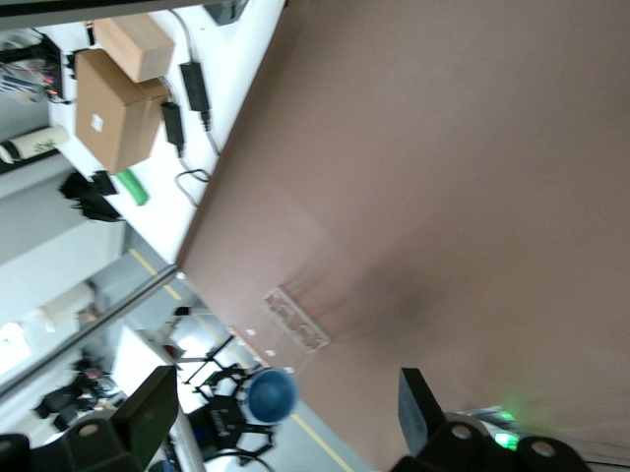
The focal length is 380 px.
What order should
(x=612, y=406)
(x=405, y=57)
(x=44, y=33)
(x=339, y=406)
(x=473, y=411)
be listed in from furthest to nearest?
1. (x=339, y=406)
2. (x=44, y=33)
3. (x=473, y=411)
4. (x=612, y=406)
5. (x=405, y=57)

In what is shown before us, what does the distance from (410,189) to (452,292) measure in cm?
25.0

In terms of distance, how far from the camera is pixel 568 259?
638mm

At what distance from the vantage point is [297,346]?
1.30 meters

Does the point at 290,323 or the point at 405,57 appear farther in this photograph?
the point at 290,323

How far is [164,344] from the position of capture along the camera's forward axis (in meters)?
2.42

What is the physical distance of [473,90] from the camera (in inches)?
22.86

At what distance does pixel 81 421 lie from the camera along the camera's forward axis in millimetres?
119

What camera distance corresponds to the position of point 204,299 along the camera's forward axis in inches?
59.67

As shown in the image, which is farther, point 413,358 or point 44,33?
point 44,33

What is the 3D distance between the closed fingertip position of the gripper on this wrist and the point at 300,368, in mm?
1277

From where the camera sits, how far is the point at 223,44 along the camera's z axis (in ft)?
2.60

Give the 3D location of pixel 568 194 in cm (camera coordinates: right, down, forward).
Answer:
(38.8, -6.7, 58.4)

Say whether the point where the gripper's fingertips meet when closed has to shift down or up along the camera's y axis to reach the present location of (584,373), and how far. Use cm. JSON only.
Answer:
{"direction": "down", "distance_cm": 20.7}

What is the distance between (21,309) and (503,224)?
3305 millimetres

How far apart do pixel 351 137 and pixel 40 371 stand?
3.978 ft

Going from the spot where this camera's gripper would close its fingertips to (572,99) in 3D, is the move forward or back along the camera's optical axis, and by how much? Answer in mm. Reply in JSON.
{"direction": "forward", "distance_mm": 355}

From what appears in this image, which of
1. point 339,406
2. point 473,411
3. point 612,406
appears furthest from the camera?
point 339,406

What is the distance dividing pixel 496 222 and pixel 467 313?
0.790 ft

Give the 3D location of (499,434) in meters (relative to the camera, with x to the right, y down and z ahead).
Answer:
(0.456, 0.494, 0.946)

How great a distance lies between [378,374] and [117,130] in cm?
97.7

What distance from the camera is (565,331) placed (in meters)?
0.71

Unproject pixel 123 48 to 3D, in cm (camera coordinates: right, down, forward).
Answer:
(-41.8, -40.7, 81.2)

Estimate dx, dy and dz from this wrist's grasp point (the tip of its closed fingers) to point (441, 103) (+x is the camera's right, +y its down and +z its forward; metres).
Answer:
(0.213, -0.278, 0.454)

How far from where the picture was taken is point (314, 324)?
1.17 m

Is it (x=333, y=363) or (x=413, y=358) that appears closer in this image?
(x=413, y=358)

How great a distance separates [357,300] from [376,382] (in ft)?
1.07
